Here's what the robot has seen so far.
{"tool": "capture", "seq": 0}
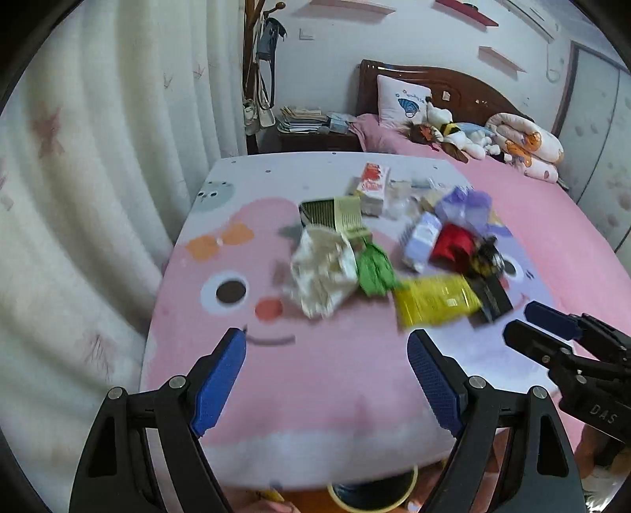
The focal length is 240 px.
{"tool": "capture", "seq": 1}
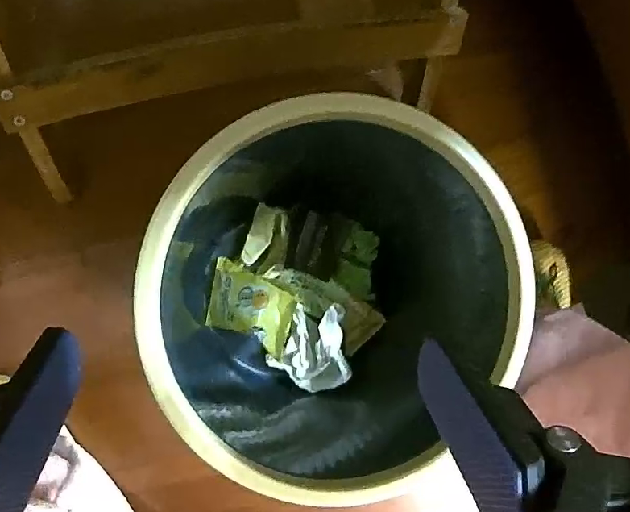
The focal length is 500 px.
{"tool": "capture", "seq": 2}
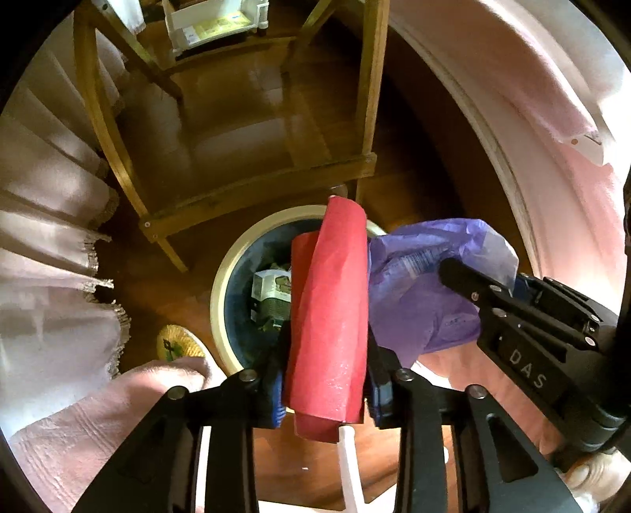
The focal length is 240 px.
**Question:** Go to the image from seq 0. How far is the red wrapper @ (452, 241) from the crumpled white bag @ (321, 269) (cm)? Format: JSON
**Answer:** {"value_cm": 21}

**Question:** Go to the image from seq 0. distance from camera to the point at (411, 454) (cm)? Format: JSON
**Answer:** {"value_cm": 17}

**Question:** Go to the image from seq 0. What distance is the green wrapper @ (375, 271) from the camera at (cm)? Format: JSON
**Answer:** {"value_cm": 29}

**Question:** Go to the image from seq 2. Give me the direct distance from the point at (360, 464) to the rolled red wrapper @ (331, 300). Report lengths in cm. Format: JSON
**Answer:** {"value_cm": 66}

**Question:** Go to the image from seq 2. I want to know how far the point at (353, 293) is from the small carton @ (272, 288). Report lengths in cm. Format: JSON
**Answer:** {"value_cm": 32}

